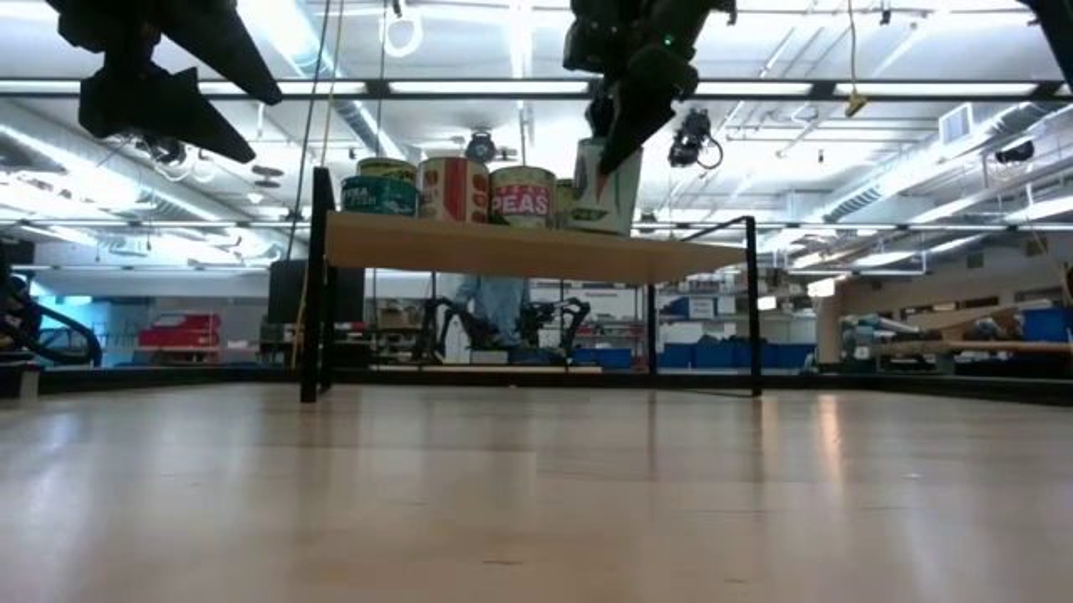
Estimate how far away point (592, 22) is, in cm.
49.3
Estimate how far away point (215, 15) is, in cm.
29.6
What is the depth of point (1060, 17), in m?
0.42
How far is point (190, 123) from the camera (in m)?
0.34
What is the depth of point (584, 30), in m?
0.48
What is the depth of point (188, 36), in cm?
28.2
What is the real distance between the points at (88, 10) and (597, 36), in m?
0.36
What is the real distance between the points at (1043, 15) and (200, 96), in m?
0.63
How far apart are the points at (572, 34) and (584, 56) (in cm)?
2.4
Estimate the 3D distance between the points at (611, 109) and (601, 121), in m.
0.02
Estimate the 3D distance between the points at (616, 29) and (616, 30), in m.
0.001
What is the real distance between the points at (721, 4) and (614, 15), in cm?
12.4
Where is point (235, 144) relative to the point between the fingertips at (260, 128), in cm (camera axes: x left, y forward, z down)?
2.4, 1.6, 0.6
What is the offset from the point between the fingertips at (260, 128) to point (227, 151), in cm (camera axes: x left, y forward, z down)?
2.8, 1.3, 1.1
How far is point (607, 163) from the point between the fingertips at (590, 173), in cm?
3.6
